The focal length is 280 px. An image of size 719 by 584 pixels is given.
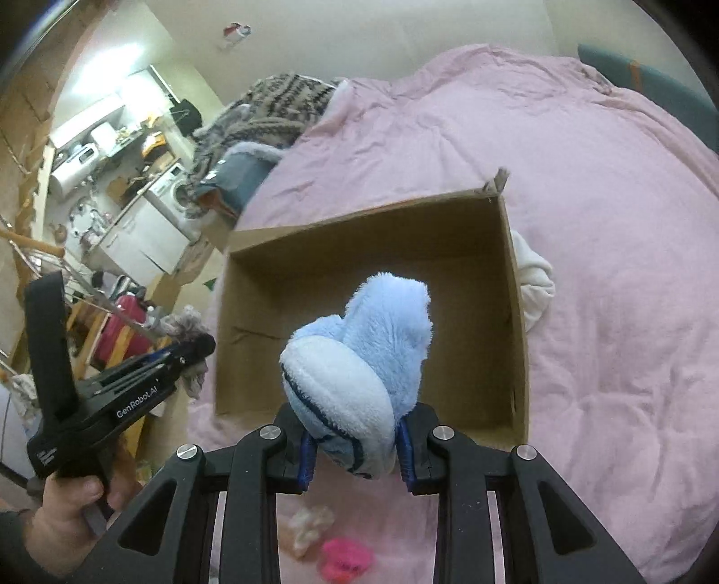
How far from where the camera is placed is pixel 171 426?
1.11m

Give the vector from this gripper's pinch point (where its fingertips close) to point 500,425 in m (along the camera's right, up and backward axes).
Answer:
(0.125, -0.064, -0.076)

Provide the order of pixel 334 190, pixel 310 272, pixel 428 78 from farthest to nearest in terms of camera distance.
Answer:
1. pixel 428 78
2. pixel 334 190
3. pixel 310 272

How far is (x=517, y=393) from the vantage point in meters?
0.16

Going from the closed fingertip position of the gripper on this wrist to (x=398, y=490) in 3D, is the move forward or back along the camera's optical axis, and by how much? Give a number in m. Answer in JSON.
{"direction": "forward", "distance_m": 0.085}

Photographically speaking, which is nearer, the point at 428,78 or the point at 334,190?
the point at 334,190

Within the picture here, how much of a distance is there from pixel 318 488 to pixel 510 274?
266 mm

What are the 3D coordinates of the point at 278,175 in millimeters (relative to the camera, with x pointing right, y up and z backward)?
(-197, 339, -610)

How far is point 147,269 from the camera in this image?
1963mm

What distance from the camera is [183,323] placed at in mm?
189

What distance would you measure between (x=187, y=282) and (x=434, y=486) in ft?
7.98

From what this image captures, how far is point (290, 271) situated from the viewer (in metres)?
0.33

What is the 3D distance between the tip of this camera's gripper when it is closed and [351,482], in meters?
0.17

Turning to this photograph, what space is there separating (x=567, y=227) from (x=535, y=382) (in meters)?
0.22

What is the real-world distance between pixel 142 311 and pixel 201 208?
1278mm

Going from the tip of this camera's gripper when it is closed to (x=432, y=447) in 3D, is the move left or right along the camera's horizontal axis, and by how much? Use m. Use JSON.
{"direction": "right", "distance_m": 0.022}

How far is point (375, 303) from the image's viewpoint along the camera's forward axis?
3.57 inches

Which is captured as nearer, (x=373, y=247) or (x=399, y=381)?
(x=399, y=381)

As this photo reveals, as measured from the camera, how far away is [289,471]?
0.07m

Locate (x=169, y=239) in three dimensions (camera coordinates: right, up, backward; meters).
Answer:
(-1.862, 0.716, -2.217)

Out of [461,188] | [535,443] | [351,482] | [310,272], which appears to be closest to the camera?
[535,443]

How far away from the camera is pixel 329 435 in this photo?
80 mm

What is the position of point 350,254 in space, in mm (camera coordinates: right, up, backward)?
(-7, 60, -288)

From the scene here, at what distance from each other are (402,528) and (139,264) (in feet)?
8.82

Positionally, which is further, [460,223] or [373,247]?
[373,247]

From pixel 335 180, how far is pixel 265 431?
61.2 centimetres

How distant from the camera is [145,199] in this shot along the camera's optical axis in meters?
1.92
